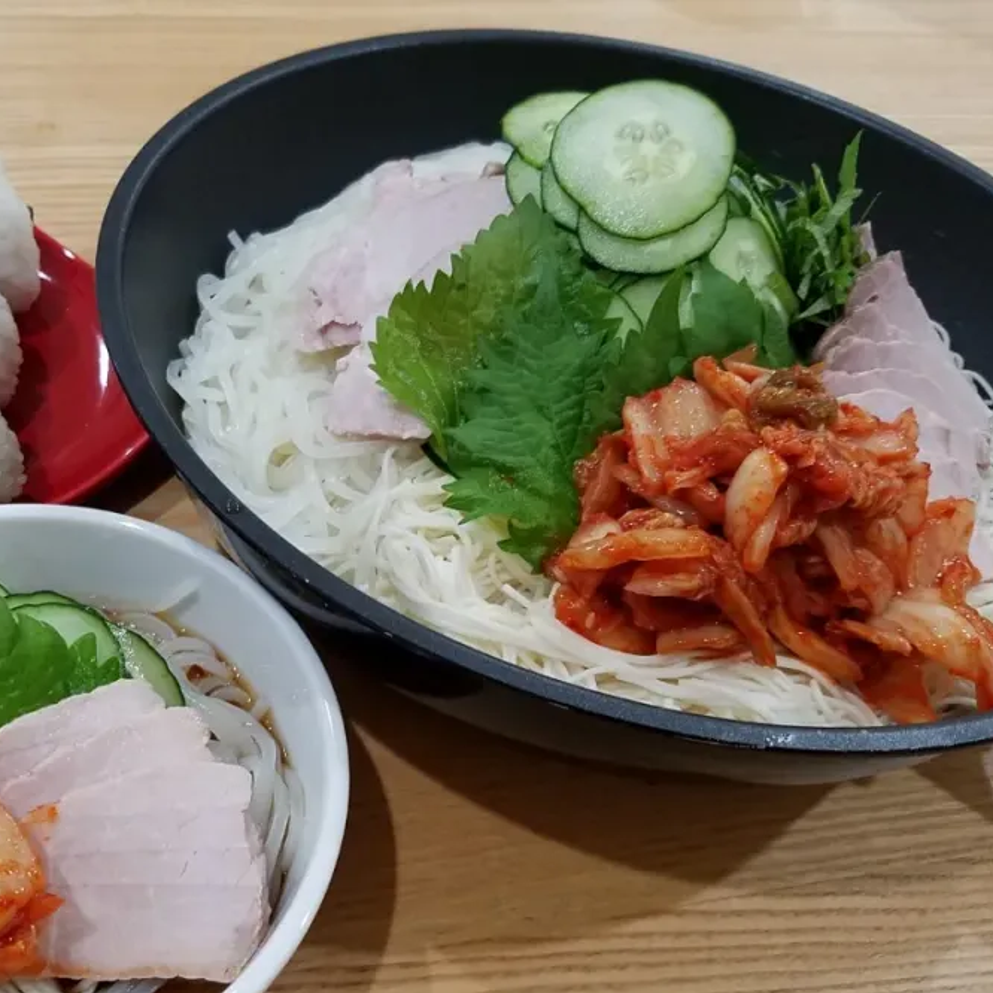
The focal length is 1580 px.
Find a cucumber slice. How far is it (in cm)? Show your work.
Pixel: (644, 157)
Endpoints: (552, 161), (734, 154)
Span in the image = sqrt((734 - 552)^2 + (161 - 154)^2) = 182 px
Physical span: about 4.7 cm
Depth = focal length * physical span / span in the image = 1580 * 4.7 / 182 = 40.8 cm
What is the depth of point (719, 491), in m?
0.35
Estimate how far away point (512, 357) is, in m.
0.38
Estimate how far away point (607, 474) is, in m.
0.36
